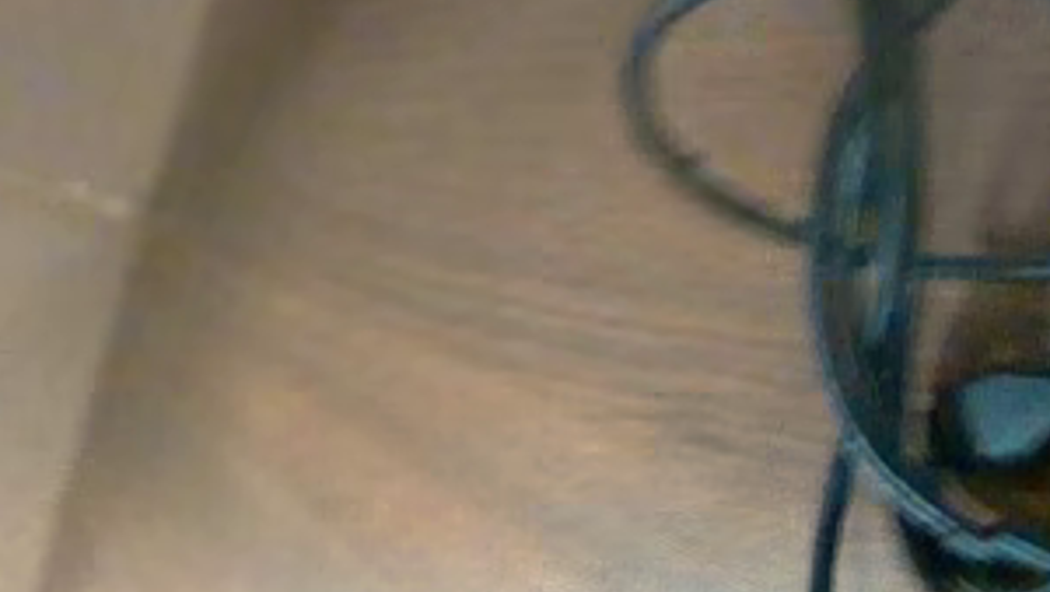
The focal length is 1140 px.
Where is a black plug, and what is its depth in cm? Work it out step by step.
Position in the image: (1013, 415)
Opposite edges: (1024, 371), (1029, 465)
Apparent size = sqrt((1029 - 1024)^2 + (465 - 371)^2) = 94 px
Real size ≈ 2.0 cm
Depth = focal length * real size / apparent size = 1140 * 2.0 / 94 = 24.3 cm
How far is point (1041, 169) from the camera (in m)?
0.25
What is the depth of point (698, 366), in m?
0.33
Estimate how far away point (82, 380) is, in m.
0.84
